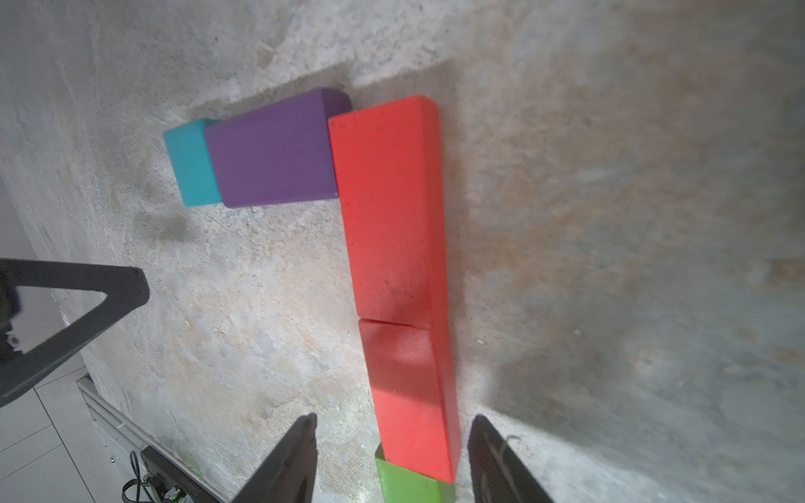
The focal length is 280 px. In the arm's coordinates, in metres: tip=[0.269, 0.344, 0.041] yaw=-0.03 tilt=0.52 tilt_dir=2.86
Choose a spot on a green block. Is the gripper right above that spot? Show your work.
Green block: pixel (406, 486)
Where the gripper would land: (405, 406)
Error right in the image ≈ 0.001 m
Error up in the image ≈ -0.041 m
Image right, in the arm's axes = (cos(yaw), sin(yaw)) = (cos(-0.03), sin(-0.03)) = (1.000, -0.030)
Image up, in the arm's axes = (-sin(yaw), cos(yaw)) = (0.030, 1.000)
Move = error right * image right + error up * image up = 0.001 * (1.000, -0.030) + (-0.041) * (0.030, 1.000) = (0.000, -0.041) m
New position = tip + move = (0.269, 0.344) + (0.000, -0.041) = (0.269, 0.303) m
Distance to move = sqrt(0.000^2 + (-0.041)^2) = 0.041 m
Lined up (within 0.02 m)? 0.041 >= 0.02, so no
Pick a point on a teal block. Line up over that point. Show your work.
Teal block: pixel (185, 143)
Where the gripper would land: (405, 406)
Error right in the image ≈ -0.102 m
Error up in the image ≈ 0.084 m
Image right, in the arm's axes = (cos(yaw), sin(yaw)) = (cos(-0.03), sin(-0.03)) = (1.000, -0.030)
Image up, in the arm's axes = (-sin(yaw), cos(yaw)) = (0.030, 1.000)
Move = error right * image right + error up * image up = -0.102 * (1.000, -0.030) + 0.084 * (0.030, 1.000) = (-0.099, 0.087) m
New position = tip + move = (0.269, 0.344) + (-0.099, 0.087) = (0.170, 0.431) m
Distance to move = sqrt((-0.099)^2 + 0.087^2) = 0.132 m
Lined up before moving (within 0.02 m)? 0.132 >= 0.02, so no
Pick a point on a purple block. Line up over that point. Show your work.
Purple block: pixel (269, 147)
Where the gripper would land: (405, 406)
Error right in the image ≈ -0.052 m
Error up in the image ≈ 0.081 m
Image right, in the arm's axes = (cos(yaw), sin(yaw)) = (cos(-0.03), sin(-0.03)) = (1.000, -0.030)
Image up, in the arm's axes = (-sin(yaw), cos(yaw)) = (0.030, 1.000)
Move = error right * image right + error up * image up = -0.052 * (1.000, -0.030) + 0.081 * (0.030, 1.000) = (-0.050, 0.083) m
New position = tip + move = (0.269, 0.344) + (-0.050, 0.083) = (0.219, 0.427) m
Distance to move = sqrt((-0.050)^2 + 0.083^2) = 0.097 m
Lined up before moving (within 0.02 m)? 0.097 >= 0.02, so no
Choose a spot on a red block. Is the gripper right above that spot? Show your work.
Red block: pixel (412, 381)
Where the gripper would land: (405, 406)
Error right in the image ≈ 0.003 m
Error up in the image ≈ 0.011 m
Image right, in the arm's axes = (cos(yaw), sin(yaw)) = (cos(-0.03), sin(-0.03)) = (1.000, -0.030)
Image up, in the arm's axes = (-sin(yaw), cos(yaw)) = (0.030, 1.000)
Move = error right * image right + error up * image up = 0.003 * (1.000, -0.030) + 0.011 * (0.030, 1.000) = (0.003, 0.011) m
New position = tip + move = (0.269, 0.344) + (0.003, 0.011) = (0.272, 0.355) m
Distance to move = sqrt(0.003^2 + 0.011^2) = 0.011 m
Lined up (within 0.02 m)? 0.011 < 0.02, so yes
